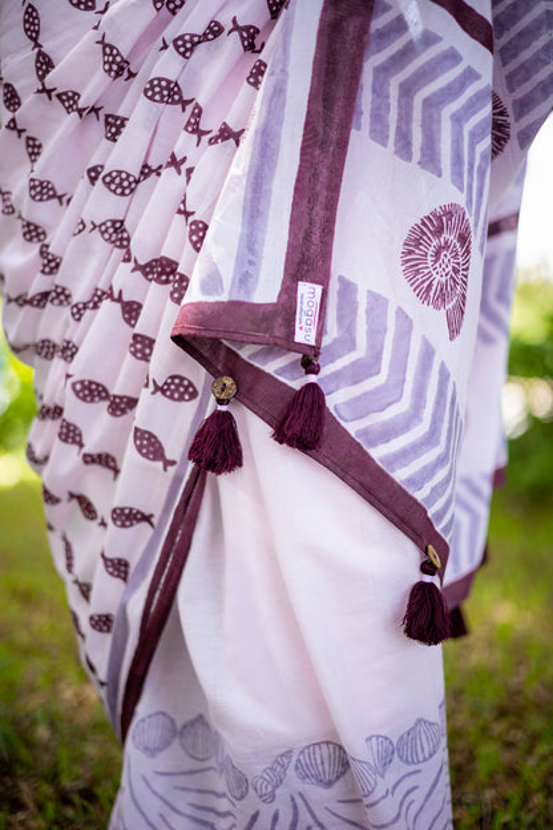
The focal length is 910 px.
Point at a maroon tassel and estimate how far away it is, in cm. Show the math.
Location: (427, 607)
Endpoints: (427, 644), (428, 546)
Apparent span = √((428 - 427)² + (644 - 546)²) = 98 px
Real span ≈ 7.8 cm
Distance from the camera = focal length · real span / apparent span = 910 · 7.8 / 98 = 72.4 cm
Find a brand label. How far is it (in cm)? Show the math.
Location: (307, 311)
Endpoints: (305, 342), (310, 282)
Apparent span = √((310 - 305)² + (342 - 282)²) = 60 px
Real span ≈ 4.6 cm
Distance from the camera = focal length · real span / apparent span = 910 · 4.6 / 60 = 69.8 cm
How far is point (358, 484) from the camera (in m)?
0.72
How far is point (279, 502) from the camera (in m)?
0.73
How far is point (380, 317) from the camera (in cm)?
72.7
